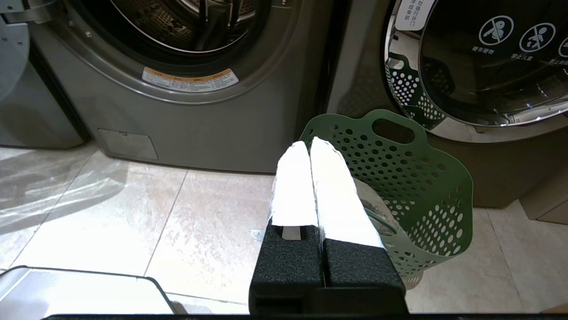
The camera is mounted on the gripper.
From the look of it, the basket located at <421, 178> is 0.745 m from the camera.
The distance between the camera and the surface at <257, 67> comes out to 0.699 m.
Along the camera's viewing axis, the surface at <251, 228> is 0.859 m out.
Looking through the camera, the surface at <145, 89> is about 0.744 m away.
